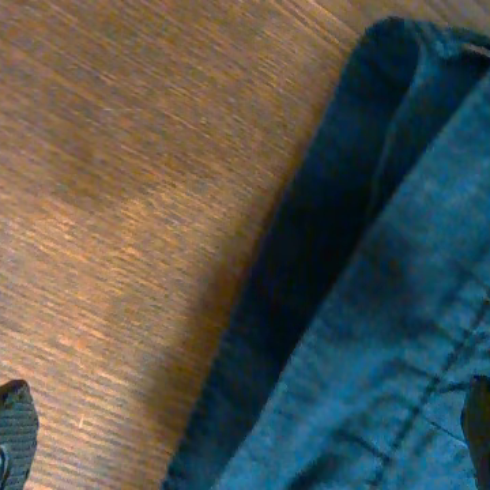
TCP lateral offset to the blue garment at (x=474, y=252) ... 7.6 cm right
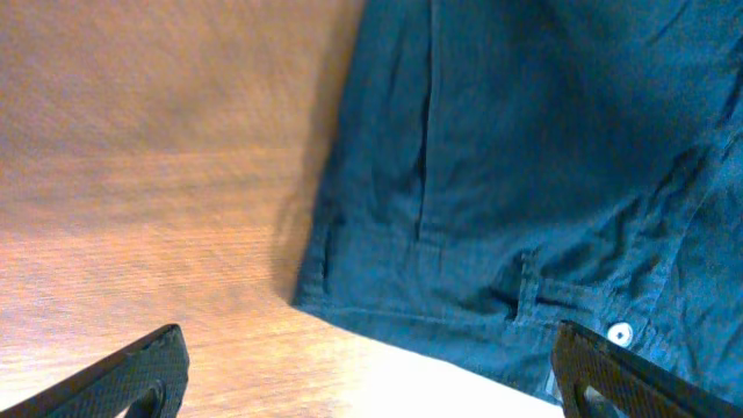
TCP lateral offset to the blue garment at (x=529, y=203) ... 10.0 cm right
